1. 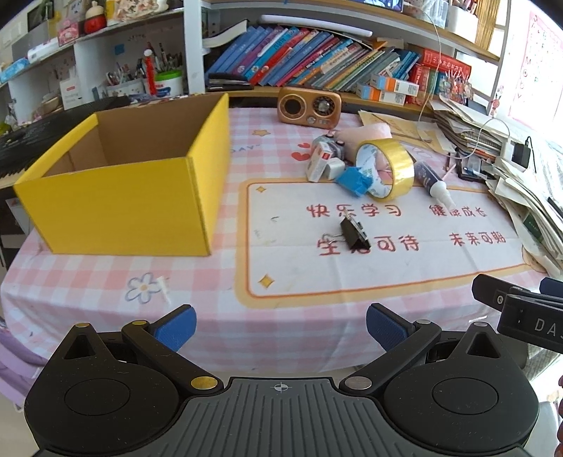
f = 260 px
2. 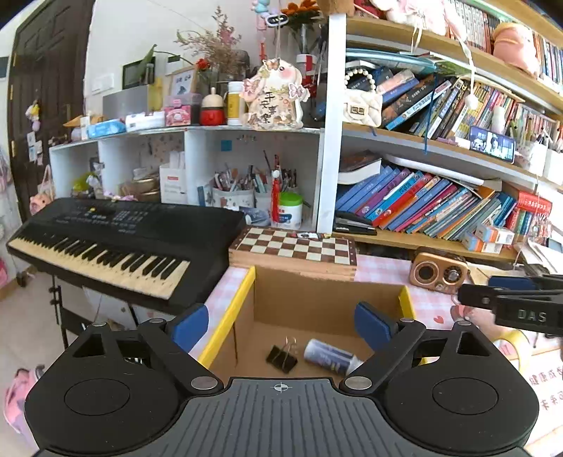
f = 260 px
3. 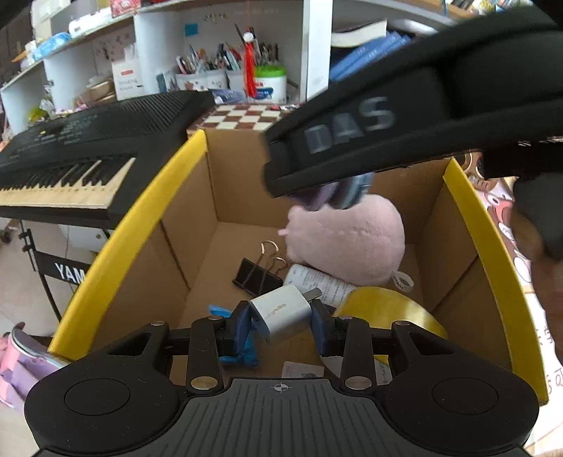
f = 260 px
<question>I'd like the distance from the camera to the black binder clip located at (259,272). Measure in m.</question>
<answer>0.233m</answer>
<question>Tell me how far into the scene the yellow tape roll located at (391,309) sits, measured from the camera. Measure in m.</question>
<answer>0.138m</answer>
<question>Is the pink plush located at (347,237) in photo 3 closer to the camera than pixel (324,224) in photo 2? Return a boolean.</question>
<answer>True</answer>
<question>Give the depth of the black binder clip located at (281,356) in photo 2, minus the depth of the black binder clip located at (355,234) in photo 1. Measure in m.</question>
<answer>0.072m</answer>
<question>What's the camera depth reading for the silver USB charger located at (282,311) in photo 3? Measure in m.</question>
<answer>0.129m</answer>
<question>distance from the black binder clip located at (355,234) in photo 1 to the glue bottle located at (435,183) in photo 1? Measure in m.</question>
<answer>0.200m</answer>
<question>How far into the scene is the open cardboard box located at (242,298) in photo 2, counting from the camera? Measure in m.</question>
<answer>0.349m</answer>
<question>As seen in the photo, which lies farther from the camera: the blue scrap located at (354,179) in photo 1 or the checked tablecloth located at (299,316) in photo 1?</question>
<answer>The blue scrap</answer>
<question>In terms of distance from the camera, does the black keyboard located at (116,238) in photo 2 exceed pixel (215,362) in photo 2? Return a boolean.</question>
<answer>True</answer>
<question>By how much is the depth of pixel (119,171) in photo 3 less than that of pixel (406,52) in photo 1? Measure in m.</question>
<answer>0.237m</answer>
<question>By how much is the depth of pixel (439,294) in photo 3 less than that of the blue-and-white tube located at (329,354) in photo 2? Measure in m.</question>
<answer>0.147m</answer>
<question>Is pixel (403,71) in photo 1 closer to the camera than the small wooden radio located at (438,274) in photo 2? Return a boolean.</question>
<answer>False</answer>
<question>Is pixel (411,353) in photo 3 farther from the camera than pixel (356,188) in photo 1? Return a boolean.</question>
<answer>False</answer>
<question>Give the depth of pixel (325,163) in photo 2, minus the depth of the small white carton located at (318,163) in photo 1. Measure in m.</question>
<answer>0.246m</answer>
